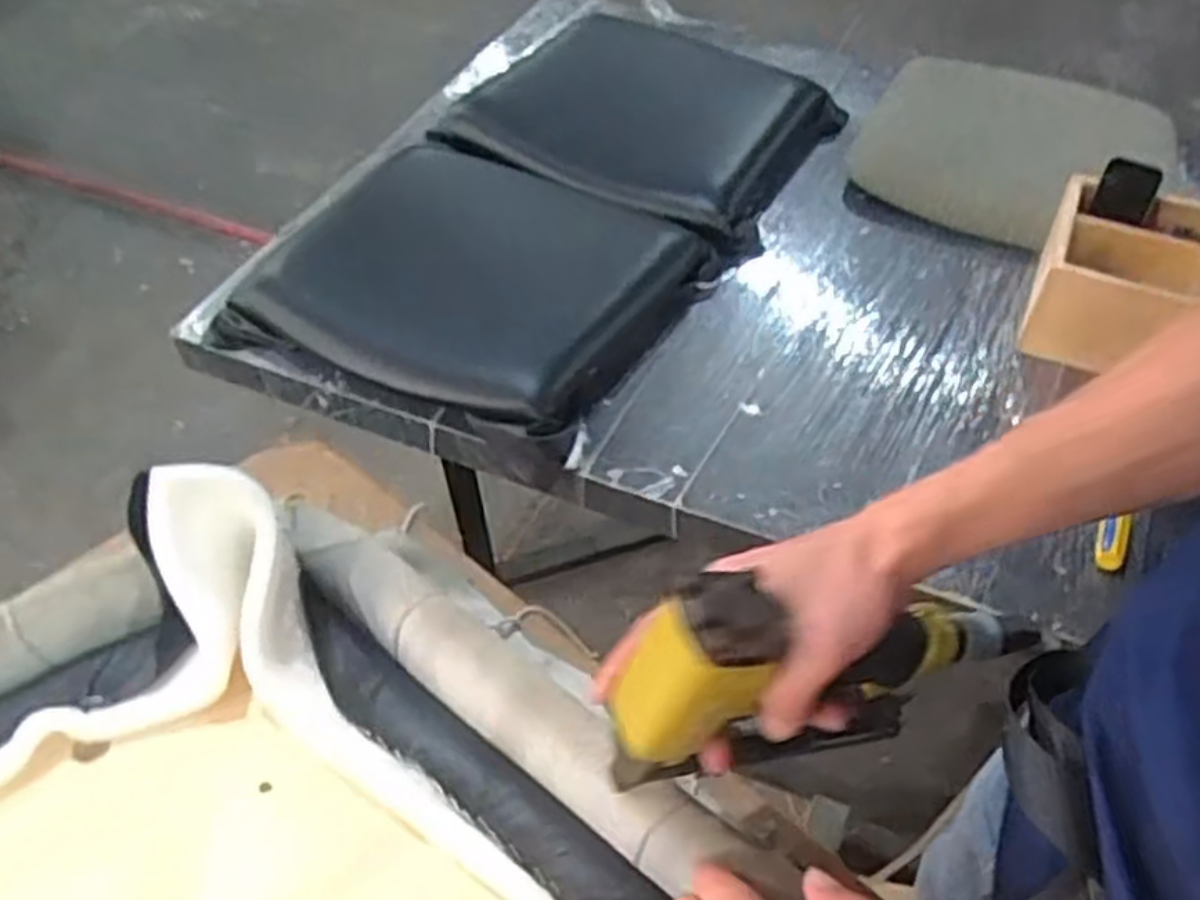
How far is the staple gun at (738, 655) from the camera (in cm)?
46.4
